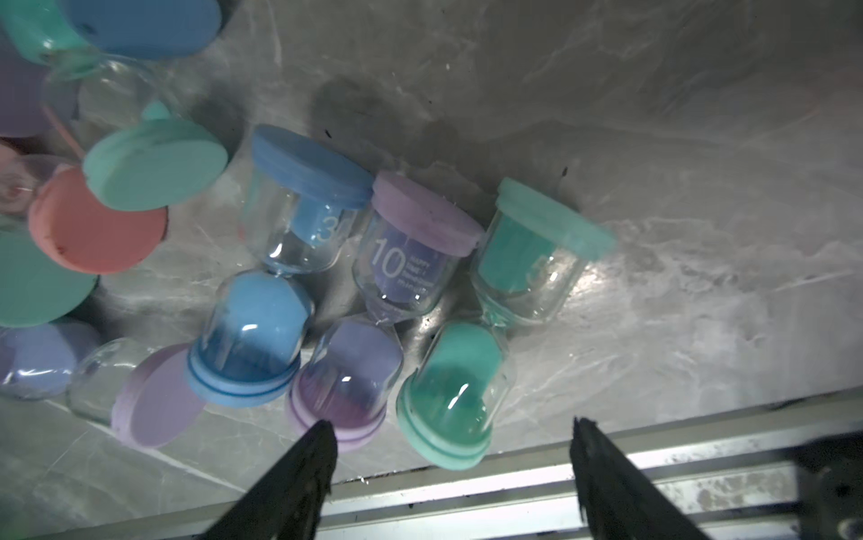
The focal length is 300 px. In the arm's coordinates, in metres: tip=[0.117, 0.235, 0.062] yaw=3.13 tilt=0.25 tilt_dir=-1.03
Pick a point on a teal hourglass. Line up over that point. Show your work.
Teal hourglass: pixel (459, 374)
Going straight down, the gripper lands at: (461, 381)
Gap right in the picture ≈ -0.001 m
Gap up in the picture ≈ 0.002 m
Picture right, in the arm's axes = (cos(yaw), sin(yaw)) = (cos(3.13), sin(3.13)) = (-1.000, 0.012)
Picture up, in the arm's axes = (-sin(yaw), cos(yaw)) = (-0.012, -1.000)
Move = gap right × picture right + gap up × picture up = -0.001 × (-1.000, 0.012) + 0.002 × (-0.012, -1.000) = (0.001, -0.002) m
Goal = tip + move = (0.117, 0.235) + (0.001, -0.002) = (0.118, 0.233) m
Distance to move = √(0.001² + (-0.002)²) = 0.002 m
Lined up to begin with (within 0.02 m)? 0.002 < 0.02, so yes
